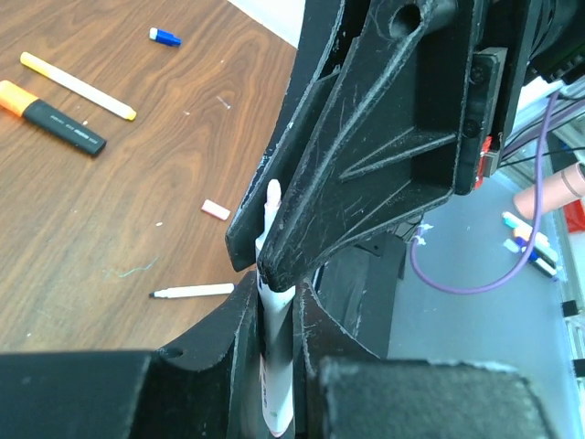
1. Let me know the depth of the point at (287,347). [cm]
12.7 centimeters.
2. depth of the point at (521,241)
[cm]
68.9 centimeters.
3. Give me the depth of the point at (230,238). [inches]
4.2 inches.
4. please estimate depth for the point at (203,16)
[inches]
22.0 inches.
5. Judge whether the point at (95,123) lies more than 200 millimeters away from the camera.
Yes.
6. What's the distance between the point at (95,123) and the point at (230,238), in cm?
36.9 centimeters.
